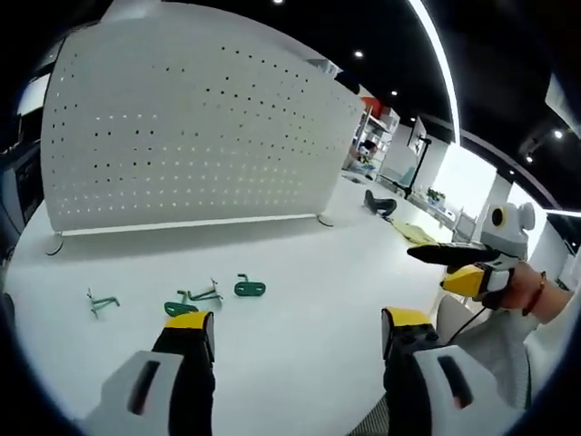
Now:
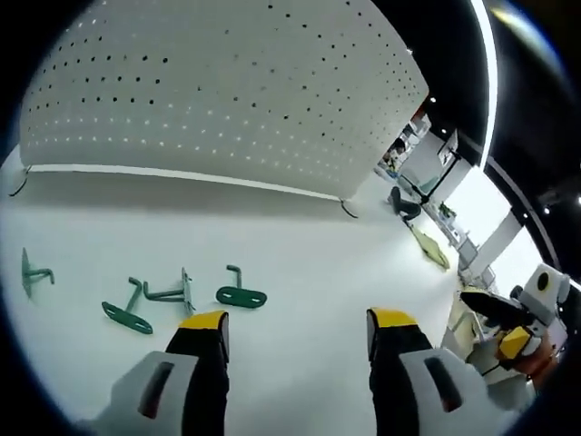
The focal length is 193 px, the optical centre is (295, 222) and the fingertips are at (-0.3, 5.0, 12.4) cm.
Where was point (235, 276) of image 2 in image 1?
[244, 279]
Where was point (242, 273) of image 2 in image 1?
[247, 277]
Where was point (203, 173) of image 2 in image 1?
[198, 220]
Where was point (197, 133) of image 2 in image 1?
[185, 193]
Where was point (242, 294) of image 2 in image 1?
[250, 286]
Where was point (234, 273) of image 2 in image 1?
[243, 278]
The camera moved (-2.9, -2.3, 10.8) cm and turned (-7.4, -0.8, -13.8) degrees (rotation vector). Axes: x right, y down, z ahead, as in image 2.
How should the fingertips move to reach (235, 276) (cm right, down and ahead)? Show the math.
In image 1: (244, 279)
Lens distortion: small
Corrected for the turn = (244, 279) rotated by (7.4, 0.8, 13.8) degrees = (239, 240)
Parallax in y = 240 - 276 = -36 px
Pixels from centre = 240 - 222 = 18 px
Depth = (focal length * move down - pixels from centre * move ahead) / parallax = (193 * (-2.3) - 18 * 10.8) / (-36) = (-443.9 - 194.4) / (-36) = -638.3 / (-36) = 17.7 cm
Right of the camera ~ -5.8 cm
Down from the camera ~ 5.3 cm
Offset = (right, down, depth) - fingertips = (-5.8, 5.3, 17.7) - (-0.3, 5.0, 12.4) = (-5.5, 0.3, 5.3) cm
Between the fingers? no
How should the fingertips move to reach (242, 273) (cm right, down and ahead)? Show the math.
In image 1: (247, 277)
Lens distortion: small
Corrected for the turn = (247, 277) rotated by (7.4, 0.8, 13.8) degrees = (242, 239)
Parallax in y = 239 - 273 = -34 px
Pixels from centre = 239 - 222 = 17 px
Depth = (focal length * move down - pixels from centre * move ahead) / parallax = (193 * (-2.3) - 17 * 10.8) / (-34) = (-443.9 - 183.6) / (-34) = -627.5 / (-34) = 18.5 cm
Right of the camera ~ -5.4 cm
Down from the camera ~ 5.2 cm
Offset = (right, down, depth) - fingertips = (-5.4, 5.2, 18.5) - (-0.3, 5.0, 12.4) = (-5.1, 0.2, 6.1) cm
Between the fingers? no
